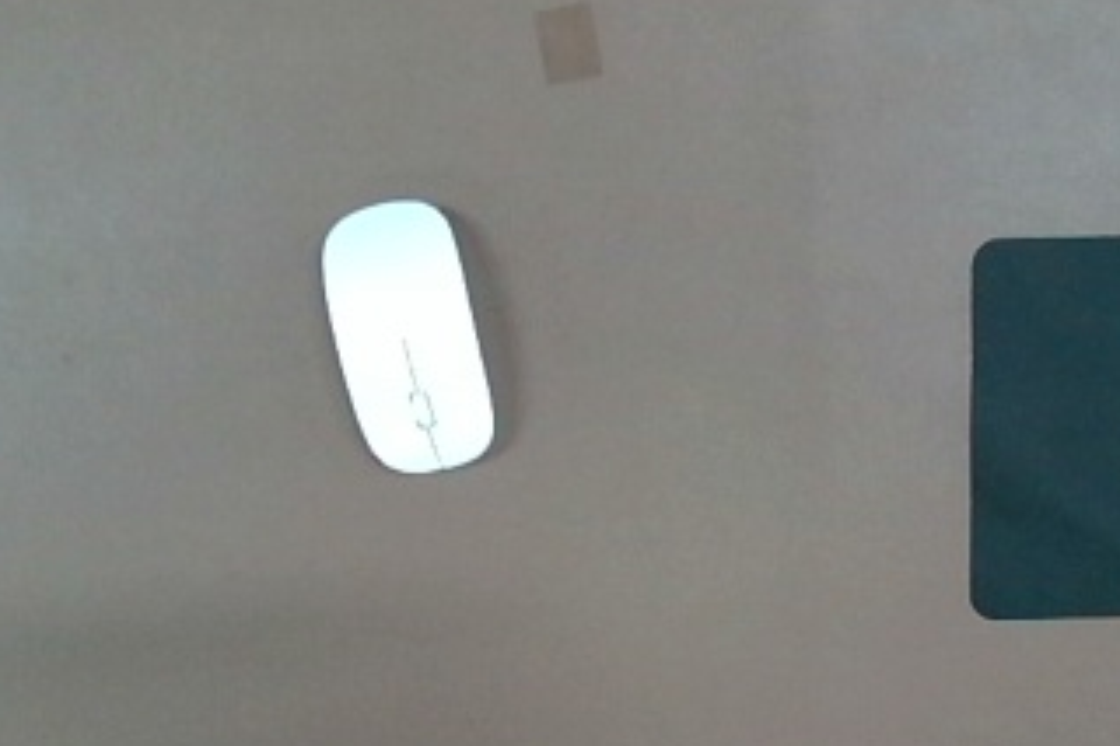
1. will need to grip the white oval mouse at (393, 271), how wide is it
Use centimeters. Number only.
6.0
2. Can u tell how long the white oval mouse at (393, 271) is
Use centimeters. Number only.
11.4
